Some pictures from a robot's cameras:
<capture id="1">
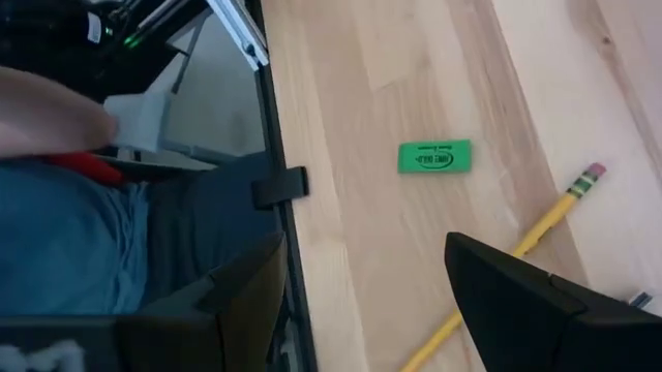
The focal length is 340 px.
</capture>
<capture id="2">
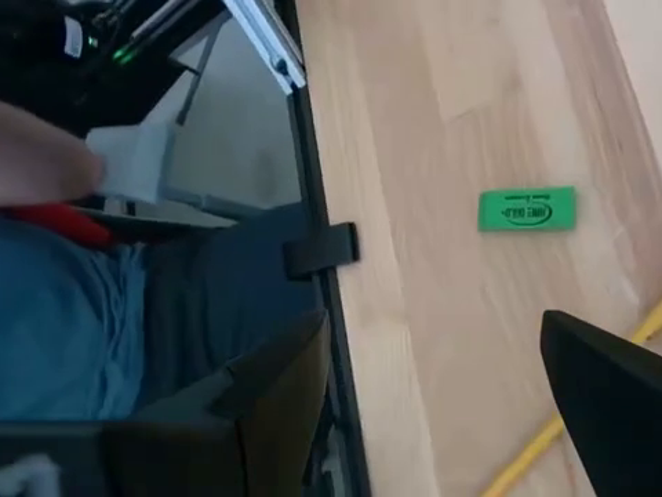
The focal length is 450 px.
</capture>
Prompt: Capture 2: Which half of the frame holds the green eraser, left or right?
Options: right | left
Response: right

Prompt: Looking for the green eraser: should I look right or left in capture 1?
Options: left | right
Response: right

